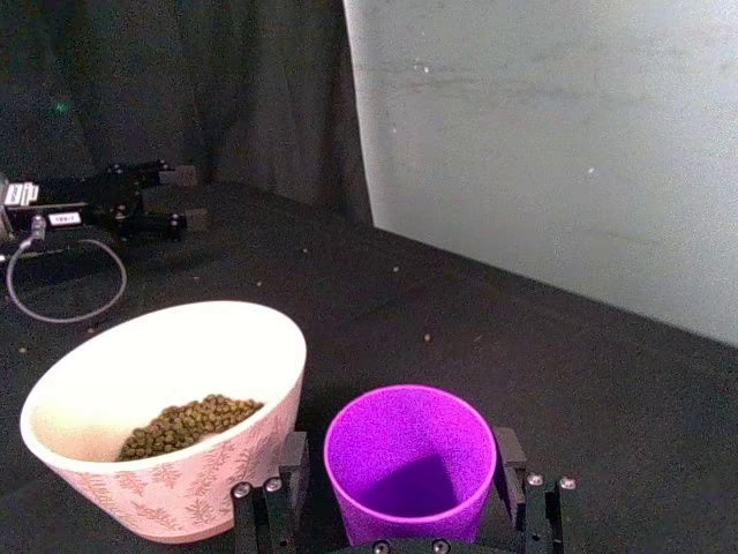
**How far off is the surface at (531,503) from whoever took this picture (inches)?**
5.1

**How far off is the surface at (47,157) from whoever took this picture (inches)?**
28.5

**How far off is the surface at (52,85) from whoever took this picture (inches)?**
27.6

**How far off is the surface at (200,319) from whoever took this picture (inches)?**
11.3

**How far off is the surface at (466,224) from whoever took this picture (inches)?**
34.6

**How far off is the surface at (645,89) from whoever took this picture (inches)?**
22.8

